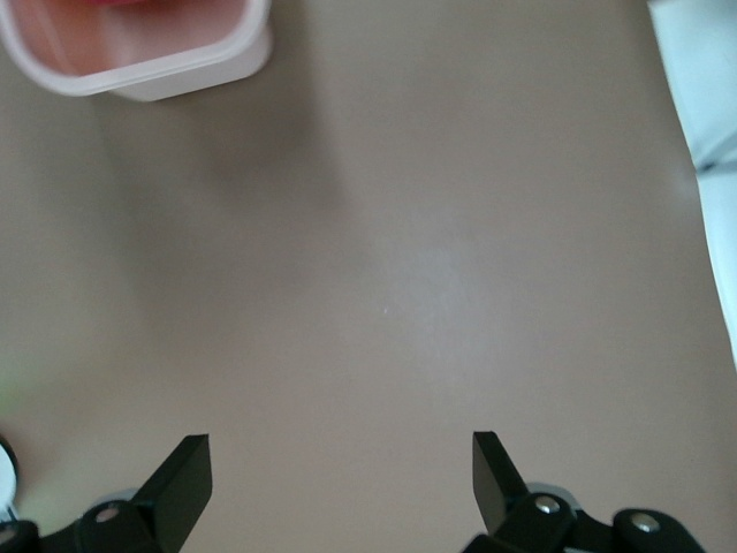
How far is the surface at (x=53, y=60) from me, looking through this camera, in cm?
42.1cm.
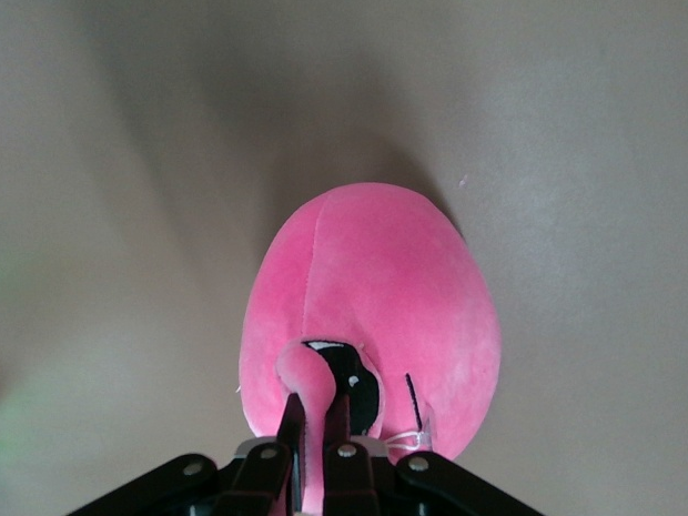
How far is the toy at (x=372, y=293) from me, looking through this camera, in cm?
18.2cm.
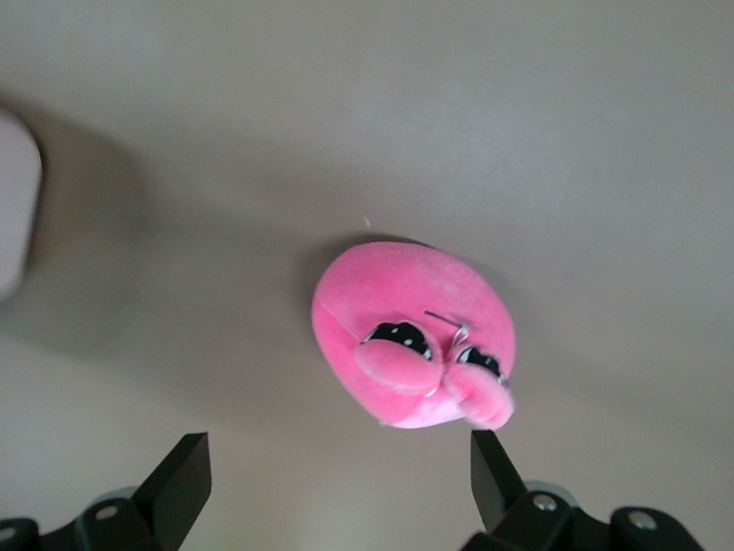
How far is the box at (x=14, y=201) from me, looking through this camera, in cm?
41.0cm.
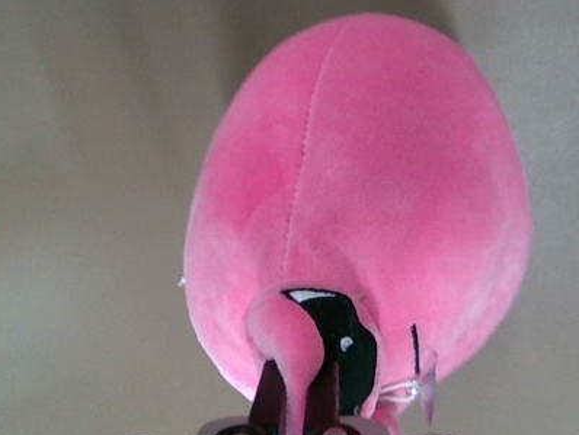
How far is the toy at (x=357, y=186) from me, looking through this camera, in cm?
22.2cm.
